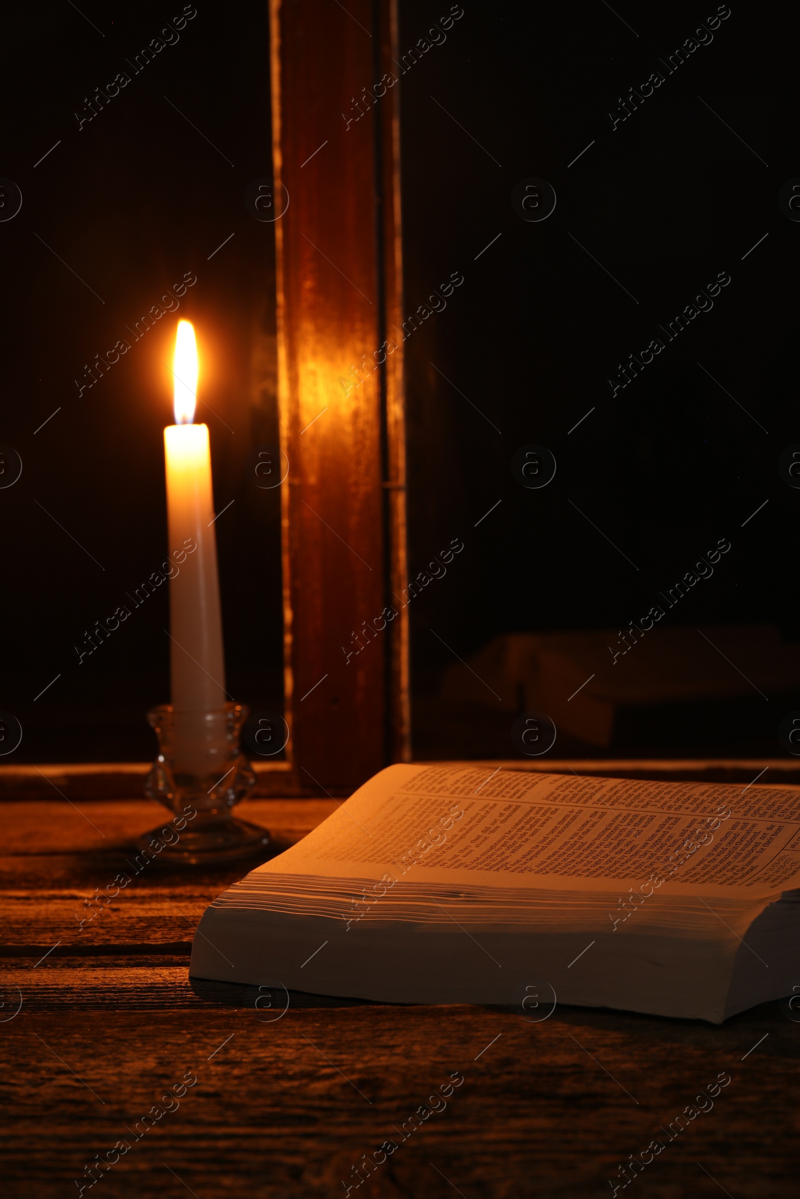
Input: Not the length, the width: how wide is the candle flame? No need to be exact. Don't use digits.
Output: one centimetre
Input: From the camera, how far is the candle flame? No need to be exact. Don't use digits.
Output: sixty-nine centimetres
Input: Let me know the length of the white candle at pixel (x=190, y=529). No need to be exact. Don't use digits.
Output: sixteen centimetres
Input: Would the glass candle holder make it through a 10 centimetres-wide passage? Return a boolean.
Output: true
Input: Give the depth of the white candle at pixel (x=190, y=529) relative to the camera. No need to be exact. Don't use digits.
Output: sixty-seven centimetres
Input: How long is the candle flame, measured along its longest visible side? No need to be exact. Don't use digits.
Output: four centimetres
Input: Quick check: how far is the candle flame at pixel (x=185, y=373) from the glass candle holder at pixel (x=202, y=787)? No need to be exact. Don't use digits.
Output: seventeen centimetres
